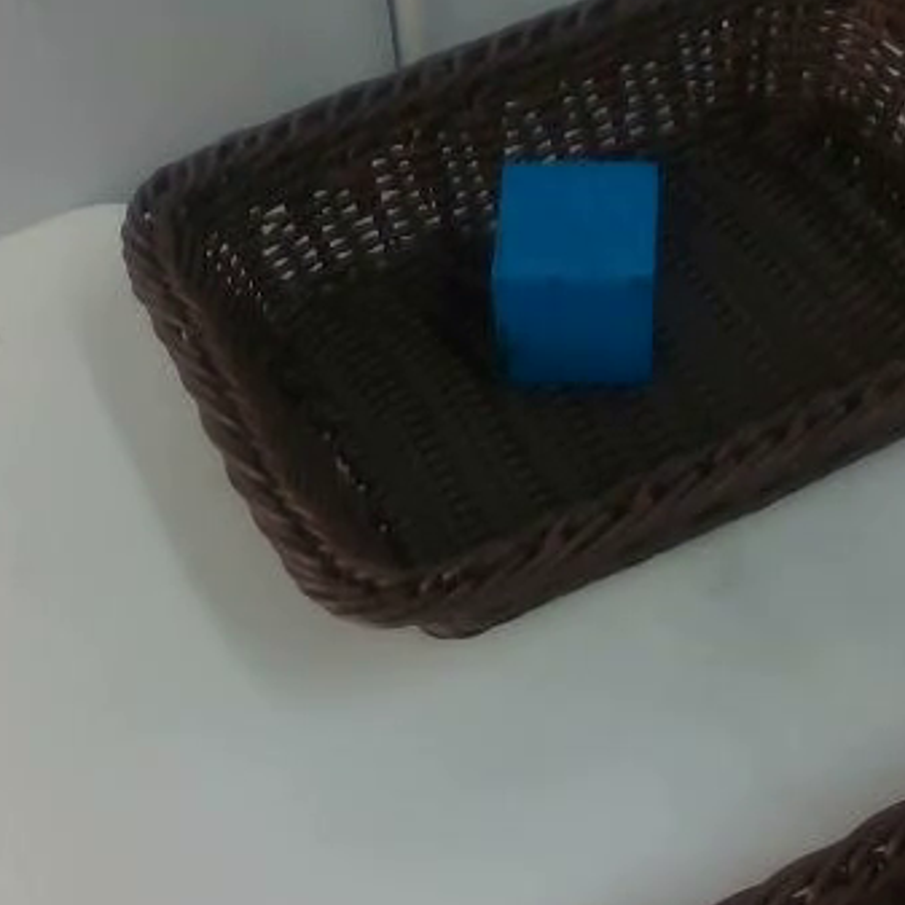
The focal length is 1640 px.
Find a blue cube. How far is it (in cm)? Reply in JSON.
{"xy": [576, 272], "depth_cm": 49.3}
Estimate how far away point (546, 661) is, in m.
0.505
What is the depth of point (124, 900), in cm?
47.1
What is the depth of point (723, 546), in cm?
52.3
